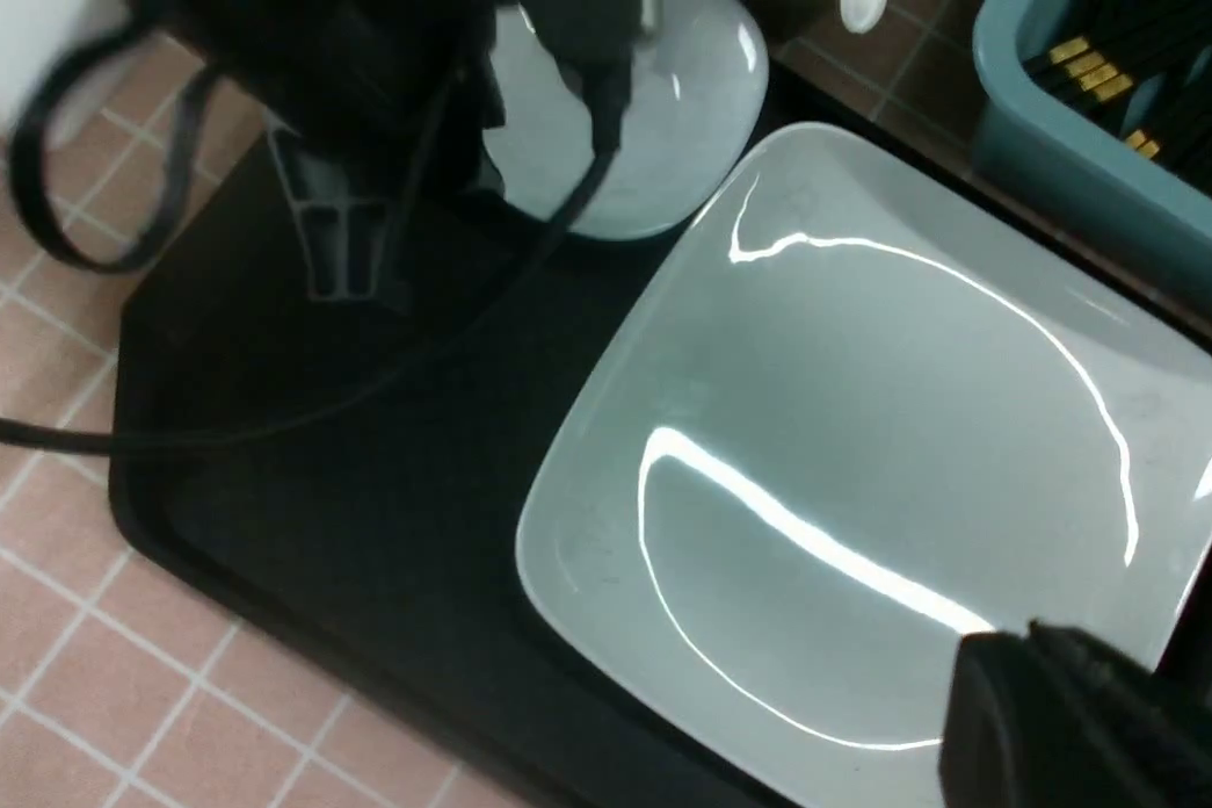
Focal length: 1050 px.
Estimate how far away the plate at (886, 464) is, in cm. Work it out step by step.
True span ≈ 24.7 cm
Edges: (724, 758), (1043, 247)
Apparent span = √((1043 - 724)² + (758 - 247)²) = 602 px
Distance = focal length × true span / apparent span = 1050 × 24.7 / 602 = 43.1 cm
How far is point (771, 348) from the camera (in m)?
0.431
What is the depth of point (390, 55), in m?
0.286
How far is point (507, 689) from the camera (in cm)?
39.7
